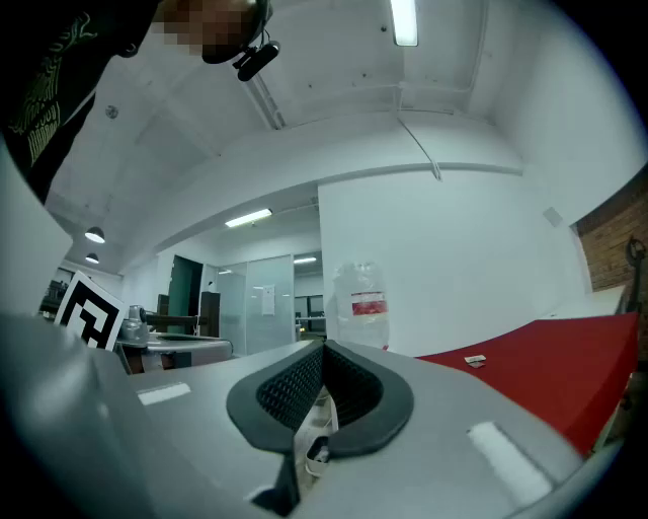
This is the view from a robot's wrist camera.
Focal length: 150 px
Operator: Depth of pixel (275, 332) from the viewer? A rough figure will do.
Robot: Approx. 10 feet.
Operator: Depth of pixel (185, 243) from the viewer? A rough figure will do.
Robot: Approx. 10 feet.
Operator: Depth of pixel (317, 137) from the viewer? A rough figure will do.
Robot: Approx. 4 feet.
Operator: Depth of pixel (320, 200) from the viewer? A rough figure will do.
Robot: Approx. 4 feet.
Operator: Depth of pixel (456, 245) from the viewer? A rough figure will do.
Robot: Approx. 3 feet.
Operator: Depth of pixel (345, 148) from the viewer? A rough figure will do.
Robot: Approx. 4 feet.
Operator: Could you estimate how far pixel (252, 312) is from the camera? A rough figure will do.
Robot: Approx. 10 feet.
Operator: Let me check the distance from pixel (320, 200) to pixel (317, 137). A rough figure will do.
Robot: Approx. 3 feet.
